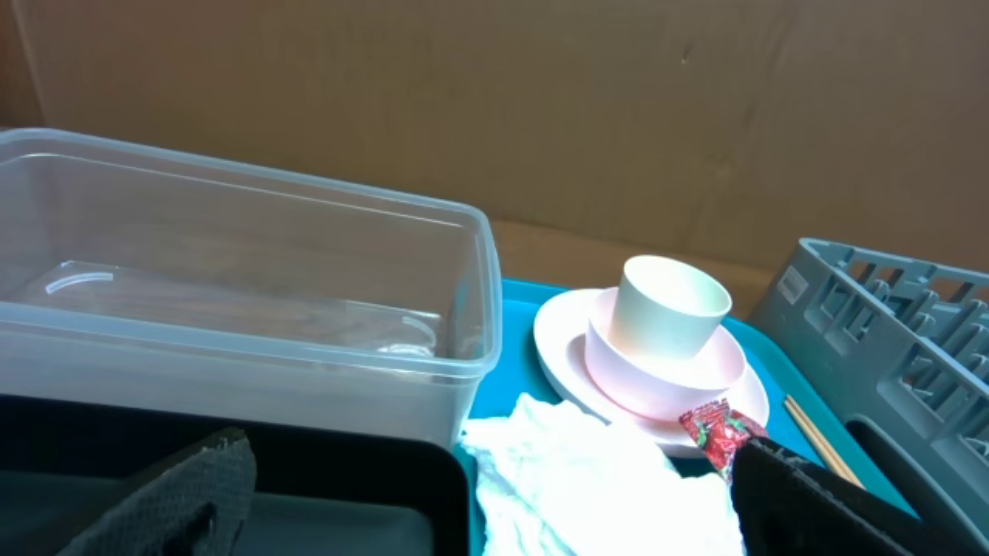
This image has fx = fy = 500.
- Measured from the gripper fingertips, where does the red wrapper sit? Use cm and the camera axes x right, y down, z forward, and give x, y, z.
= 13.1, 5.2, 19.6
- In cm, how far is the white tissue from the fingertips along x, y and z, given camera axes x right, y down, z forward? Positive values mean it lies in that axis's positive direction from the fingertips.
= 4.6, 7.5, 15.9
